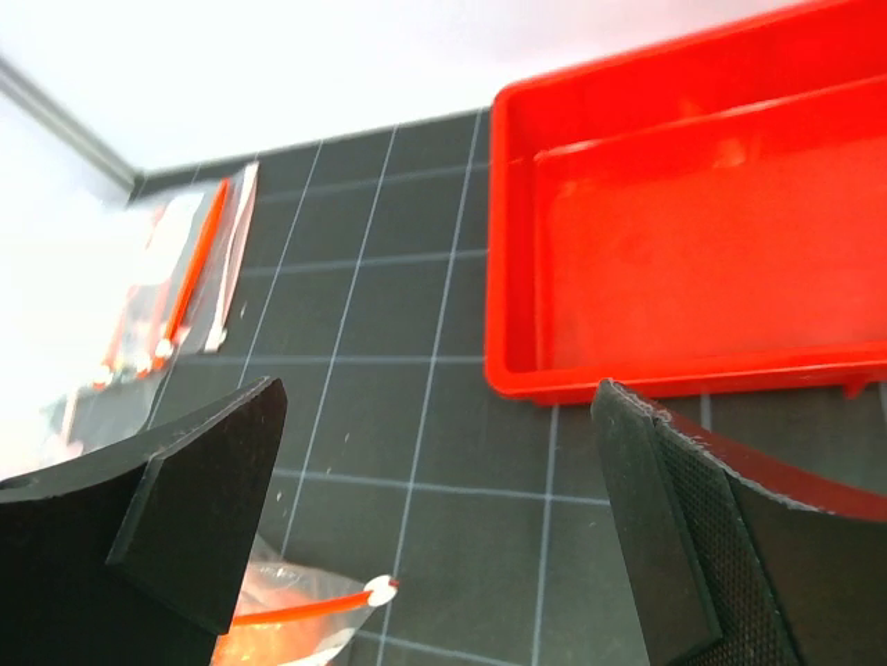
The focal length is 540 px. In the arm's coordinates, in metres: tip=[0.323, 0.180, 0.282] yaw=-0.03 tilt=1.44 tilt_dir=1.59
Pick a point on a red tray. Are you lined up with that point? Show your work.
Red tray: at (688, 188)
Spot straight below the gripper: (593, 554)
Gap right in the picture ~ 0.120 m
Gap up in the picture ~ 0.277 m
Picture right, in the arm's axes = (cos(yaw), sin(yaw)) = (cos(-0.03), sin(-0.03)) = (1.000, -0.030)
Picture up, in the arm's axes = (-sin(yaw), cos(yaw)) = (0.030, 1.000)
Move = gap right * picture right + gap up * picture up = 0.120 * (1.000, -0.030) + 0.277 * (0.030, 1.000) = (0.128, 0.273) m
Target = tip + move = (0.323, 0.180) + (0.128, 0.273) = (0.451, 0.453) m
Distance to move = sqrt(0.128**2 + 0.273**2) = 0.302 m
Lined up (within 0.02 m)? 0.302 >= 0.02, so no
